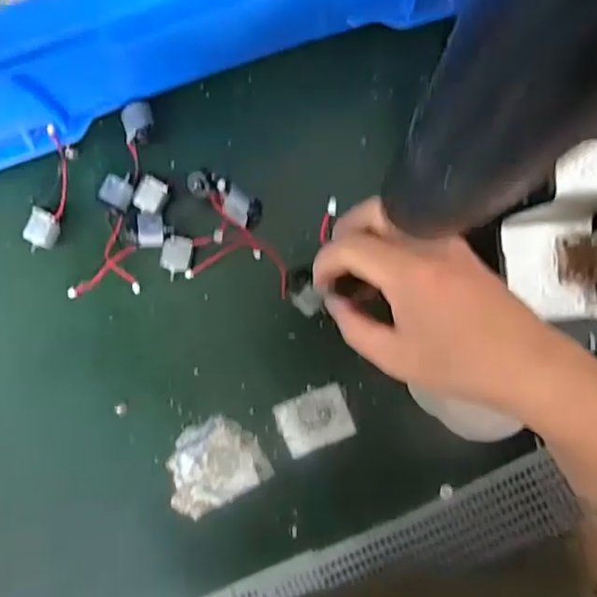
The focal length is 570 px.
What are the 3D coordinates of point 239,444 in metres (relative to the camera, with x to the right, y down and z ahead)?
(-0.039, 0.097, 0.376)

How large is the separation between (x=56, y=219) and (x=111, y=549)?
0.221m

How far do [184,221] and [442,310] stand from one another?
0.205 m

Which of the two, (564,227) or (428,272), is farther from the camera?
(564,227)

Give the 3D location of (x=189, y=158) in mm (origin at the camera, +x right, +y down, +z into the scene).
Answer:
(-73, -93, 380)

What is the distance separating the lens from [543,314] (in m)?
0.301

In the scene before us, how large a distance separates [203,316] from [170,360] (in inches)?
1.47

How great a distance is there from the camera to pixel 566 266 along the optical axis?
0.980 ft

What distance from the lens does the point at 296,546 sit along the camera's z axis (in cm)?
37.4

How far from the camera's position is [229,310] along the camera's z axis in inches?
14.94

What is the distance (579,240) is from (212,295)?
22.1 cm

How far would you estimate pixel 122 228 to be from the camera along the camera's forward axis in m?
0.377

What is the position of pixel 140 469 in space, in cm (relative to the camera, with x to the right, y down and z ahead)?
(-10.6, 11.4, 38.0)

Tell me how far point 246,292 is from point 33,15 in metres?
0.196

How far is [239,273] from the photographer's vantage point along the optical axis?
1.240 feet

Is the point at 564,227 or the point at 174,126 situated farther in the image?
the point at 174,126

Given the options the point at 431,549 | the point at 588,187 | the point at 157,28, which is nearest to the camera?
the point at 588,187

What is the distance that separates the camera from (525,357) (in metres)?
0.253

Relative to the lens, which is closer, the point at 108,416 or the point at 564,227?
the point at 564,227

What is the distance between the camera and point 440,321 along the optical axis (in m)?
0.245

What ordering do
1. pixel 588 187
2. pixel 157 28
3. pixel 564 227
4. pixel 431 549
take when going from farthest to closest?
1. pixel 431 549
2. pixel 564 227
3. pixel 157 28
4. pixel 588 187

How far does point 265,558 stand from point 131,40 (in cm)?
31.7

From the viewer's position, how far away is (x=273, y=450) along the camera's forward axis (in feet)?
1.242
